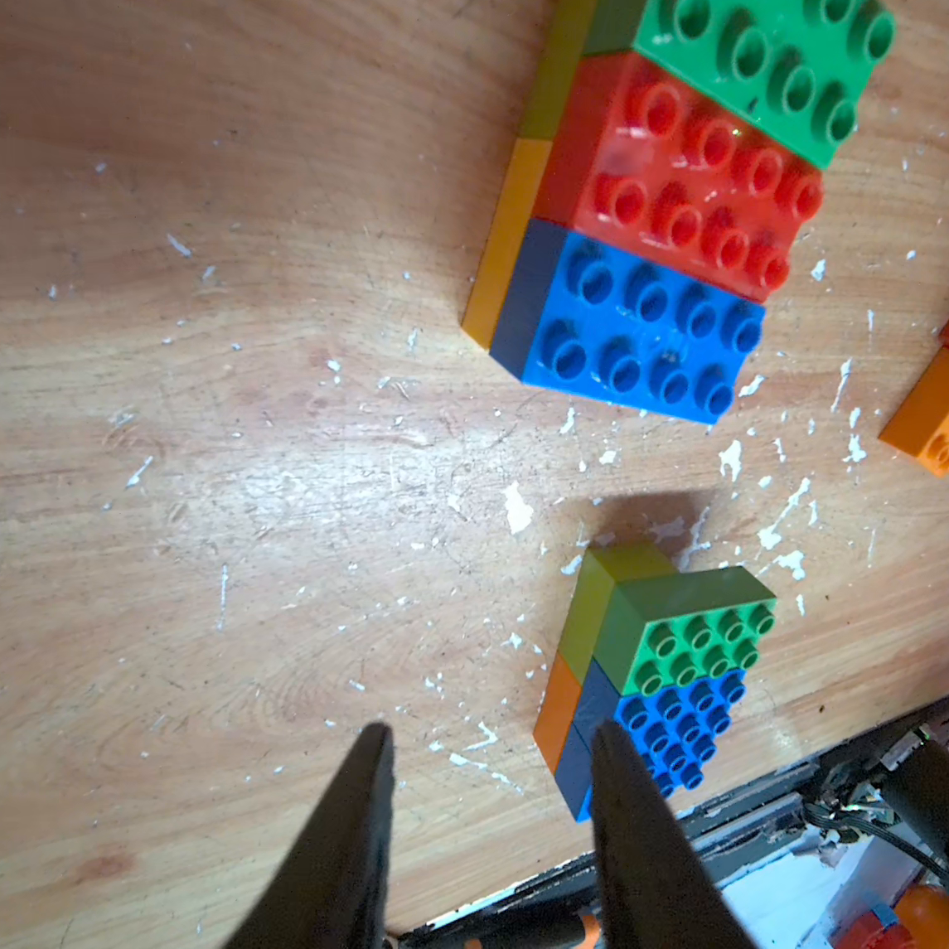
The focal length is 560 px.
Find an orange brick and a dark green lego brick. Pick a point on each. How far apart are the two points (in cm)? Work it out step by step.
Orange brick: at (939, 422), depth ~ 24.9 cm
Dark green lego brick: at (685, 626), depth ~ 19.2 cm
Gap in the image plane ~ 14.9 cm
Depth gap = 24.9 - 19.2 = 5.7 cm
Total distance = sqrt(gap in the image plane**2 + depth gap**2) = sqrt(14.9**2 + 5.7**2) = 16.0 cm
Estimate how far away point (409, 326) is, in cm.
14.9
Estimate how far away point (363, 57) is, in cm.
12.0
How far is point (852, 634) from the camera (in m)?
0.345
